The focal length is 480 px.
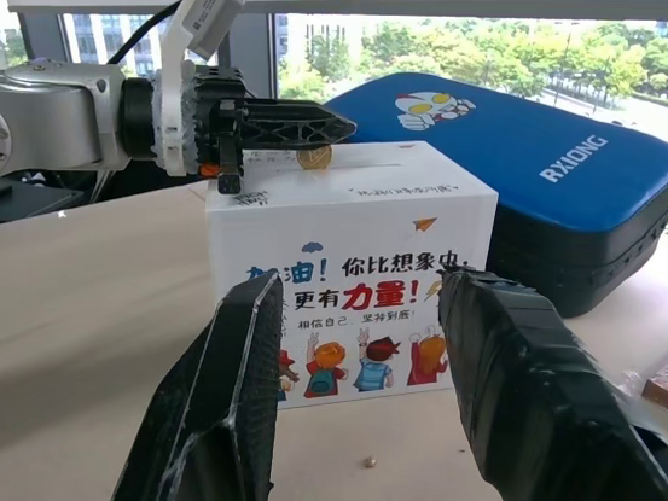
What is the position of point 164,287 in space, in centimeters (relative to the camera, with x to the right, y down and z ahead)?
(-15.1, 3.3, 41.9)

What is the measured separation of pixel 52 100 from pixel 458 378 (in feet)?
0.783

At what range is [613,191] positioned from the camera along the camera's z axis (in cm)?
36.7

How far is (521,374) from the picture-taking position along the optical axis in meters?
0.067

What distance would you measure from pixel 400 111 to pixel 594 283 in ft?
0.819

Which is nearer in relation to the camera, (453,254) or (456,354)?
(456,354)

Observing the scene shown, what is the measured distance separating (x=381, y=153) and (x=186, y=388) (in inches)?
11.20

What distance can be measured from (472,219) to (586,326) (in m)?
0.201

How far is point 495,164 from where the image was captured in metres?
0.410

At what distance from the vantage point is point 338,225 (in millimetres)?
254

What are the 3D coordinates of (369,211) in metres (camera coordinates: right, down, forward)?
(0.018, -0.021, 0.256)

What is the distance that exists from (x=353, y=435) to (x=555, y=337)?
0.242 meters

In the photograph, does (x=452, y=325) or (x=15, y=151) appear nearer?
(x=452, y=325)

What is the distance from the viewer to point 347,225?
255 mm

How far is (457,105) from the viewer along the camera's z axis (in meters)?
0.495

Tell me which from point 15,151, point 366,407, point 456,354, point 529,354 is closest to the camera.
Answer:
point 529,354

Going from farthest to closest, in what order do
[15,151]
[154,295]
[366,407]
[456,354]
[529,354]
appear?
[154,295] > [366,407] > [15,151] > [456,354] > [529,354]

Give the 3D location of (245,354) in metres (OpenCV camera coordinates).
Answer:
(-0.013, 0.015, 0.068)

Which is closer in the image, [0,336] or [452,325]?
[452,325]

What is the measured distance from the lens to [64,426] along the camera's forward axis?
285 mm

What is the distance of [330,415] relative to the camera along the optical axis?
300 mm

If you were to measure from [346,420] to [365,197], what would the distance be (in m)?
0.141

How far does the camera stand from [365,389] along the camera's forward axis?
1.010ft
